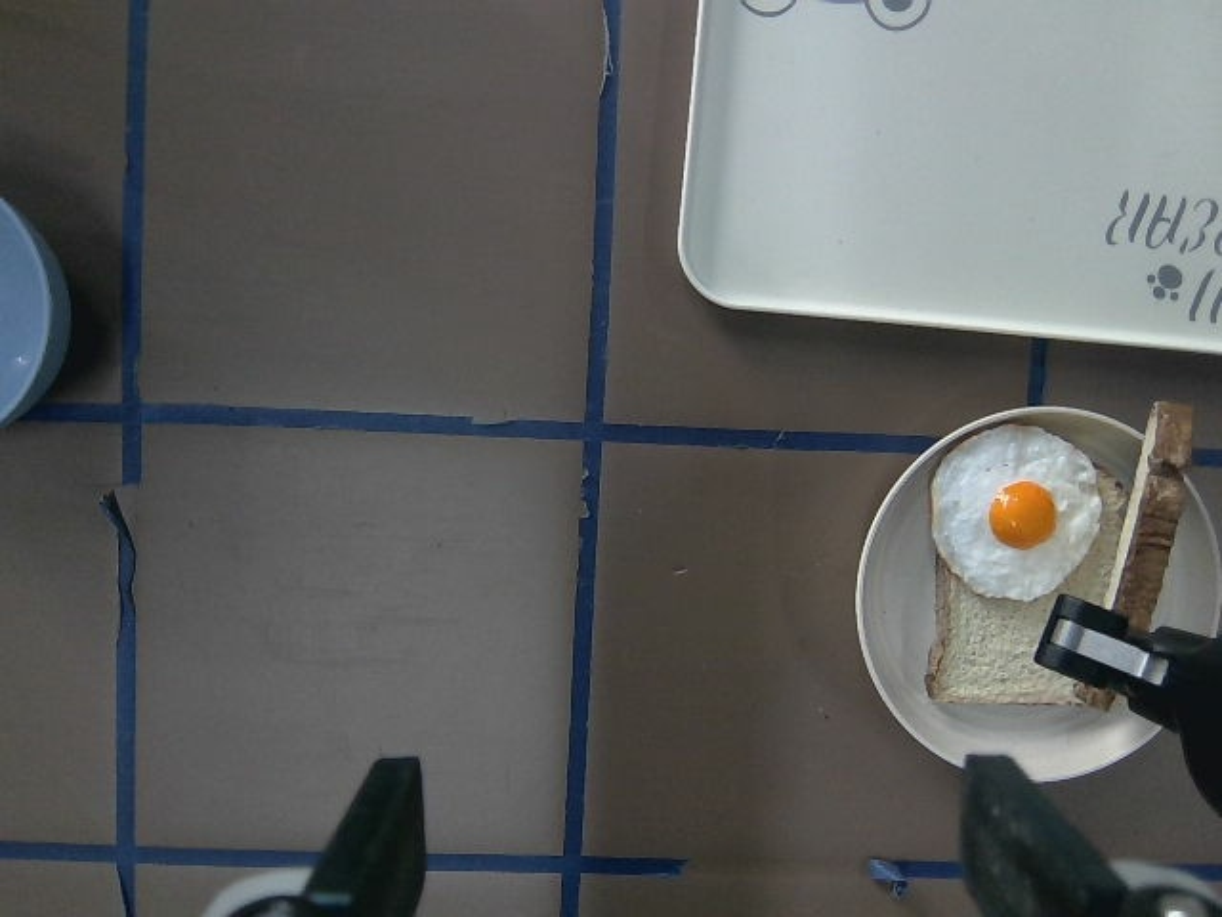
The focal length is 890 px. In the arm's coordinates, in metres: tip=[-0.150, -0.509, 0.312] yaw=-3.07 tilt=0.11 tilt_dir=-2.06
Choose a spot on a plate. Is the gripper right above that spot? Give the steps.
Plate: pixel (1058, 744)
Where the gripper would land: (610, 557)
Offset right in the picture ≈ 0.240 m
Offset up in the picture ≈ -0.105 m
Picture right, in the arm's axes = (cos(yaw), sin(yaw)) = (cos(-3.07), sin(-3.07)) = (-0.997, -0.072)
Picture up, in the arm's axes = (-sin(yaw), cos(yaw)) = (0.072, -0.997)
Move = offset right * picture right + offset up * picture up = 0.240 * (-0.997, -0.072) + (-0.105) * (0.072, -0.997) = (-0.247, 0.087) m
Target = tip + move = (-0.150, -0.509) + (-0.247, 0.087) = (-0.397, -0.422) m
Length of the move = sqrt((-0.247)^2 + 0.087^2) = 0.262 m
Lined up (within 0.02 m)? 0.262 >= 0.02, so no
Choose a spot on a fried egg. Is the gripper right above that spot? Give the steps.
Fried egg: pixel (1016, 491)
Where the gripper would land: (610, 557)
Offset right in the picture ≈ 0.206 m
Offset up in the picture ≈ 0.033 m
Picture right, in the arm's axes = (cos(yaw), sin(yaw)) = (cos(-3.07), sin(-3.07)) = (-0.997, -0.072)
Picture up, in the arm's axes = (-sin(yaw), cos(yaw)) = (0.072, -0.997)
Move = offset right * picture right + offset up * picture up = 0.206 * (-0.997, -0.072) + 0.033 * (0.072, -0.997) = (-0.203, -0.048) m
Target = tip + move = (-0.150, -0.509) + (-0.203, -0.048) = (-0.353, -0.557) m
Length of the move = sqrt((-0.203)^2 + (-0.048)^2) = 0.209 m
Lined up (within 0.02 m)? 0.209 >= 0.02, so no
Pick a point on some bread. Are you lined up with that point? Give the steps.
Bread: pixel (986, 640)
Where the gripper would land: (610, 557)
Offset right in the picture ≈ 0.198 m
Offset up in the picture ≈ -0.047 m
Picture right, in the arm's axes = (cos(yaw), sin(yaw)) = (cos(-3.07), sin(-3.07)) = (-0.997, -0.072)
Picture up, in the arm's axes = (-sin(yaw), cos(yaw)) = (0.072, -0.997)
Move = offset right * picture right + offset up * picture up = 0.198 * (-0.997, -0.072) + (-0.047) * (0.072, -0.997) = (-0.201, 0.033) m
Target = tip + move = (-0.150, -0.509) + (-0.201, 0.033) = (-0.351, -0.476) m
Length of the move = sqrt((-0.201)^2 + 0.033^2) = 0.204 m
Lined up (within 0.02 m)? 0.204 >= 0.02, so no
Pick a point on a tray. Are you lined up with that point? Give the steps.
Tray: pixel (951, 163)
Where the gripper would land: (610, 557)
Offset right in the picture ≈ 0.185 m
Offset up in the picture ≈ 0.206 m
Picture right, in the arm's axes = (cos(yaw), sin(yaw)) = (cos(-3.07), sin(-3.07)) = (-0.997, -0.072)
Picture up, in the arm's axes = (-sin(yaw), cos(yaw)) = (0.072, -0.997)
Move = offset right * picture right + offset up * picture up = 0.185 * (-0.997, -0.072) + 0.206 * (0.072, -0.997) = (-0.170, -0.219) m
Target = tip + move = (-0.150, -0.509) + (-0.170, -0.219) = (-0.320, -0.728) m
Length of the move = sqrt((-0.170)^2 + (-0.219)^2) = 0.277 m
Lined up (within 0.02 m)? 0.277 >= 0.02, so no
